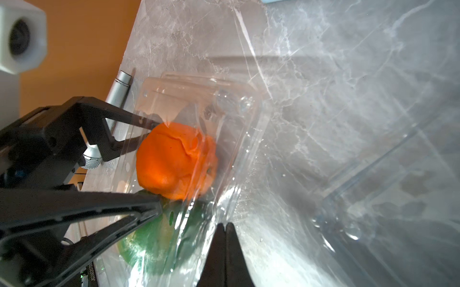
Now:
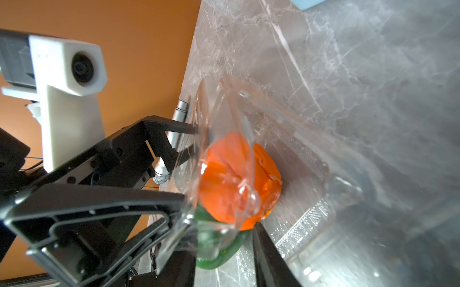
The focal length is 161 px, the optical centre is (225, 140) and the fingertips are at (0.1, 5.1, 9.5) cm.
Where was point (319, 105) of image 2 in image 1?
[271, 93]
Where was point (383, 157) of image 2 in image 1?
[313, 138]
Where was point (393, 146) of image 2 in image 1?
[320, 130]
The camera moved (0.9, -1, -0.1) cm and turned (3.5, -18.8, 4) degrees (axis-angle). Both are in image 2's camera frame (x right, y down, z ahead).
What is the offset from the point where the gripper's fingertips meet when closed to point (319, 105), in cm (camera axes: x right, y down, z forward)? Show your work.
In image 1: (271, 93)
Lens distortion: small, but non-square pixels can throw off triangulation
Estimated depth: about 13.1 cm
Right of the camera: about 7.7 cm
Down from the camera: about -2.7 cm
From the fingertips = (right, down, depth) - fingertips = (7.7, -2.7, 13.1) - (0.1, 5.1, 9.5) = (7.6, -7.8, 3.6) cm
Between the fingers? no
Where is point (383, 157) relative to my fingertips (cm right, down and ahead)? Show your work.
In image 1: (313, 138)
Lens distortion: small
Corrected for the turn = (313, 138) rotated by (-3.5, 18.8, -4) degrees = (400, 139)
Parallax in y = 139 - 157 = -18 px
Pixels from centre = 139 - 140 = -1 px
Depth = (focal length * move down - pixels from centre * move ahead) / parallax = (161 * (-1) - (-1) * (-0.1)) / (-18) = (-161 - 0.1) / (-18) = -161.1 / (-18) = 8.9 cm
Right of the camera = (x - centre x) * depth / focal length = (383 - 225) * 8.9 / 161 = 8.7 cm
Down from the camera = (y - centre y) * depth / focal length = (157 - 140) * 8.9 / 161 = 0.9 cm
From the fingertips = (right, down, depth) - fingertips = (8.7, 0.9, 8.9) - (0.1, 5.1, 9.5) = (8.6, -4.2, -0.6) cm
Between the fingers? no
